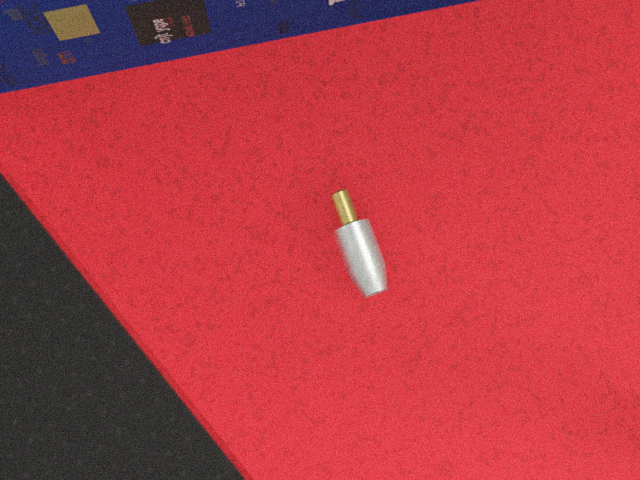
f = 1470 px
Need depth of pixel (494, 166) from the camera. Tell me briefly.
Approximately 437 mm.
Quick one: depth of the plug near (358, 247)? Tell me briefly.
Estimated at 422 mm.
Would you say pixel (517, 469) lies more than 560 mm from where the camera is? (yes/no)
No
From this vantage point, how far off is pixel (165, 115)? Tell me briefly.
The depth is 440 mm.
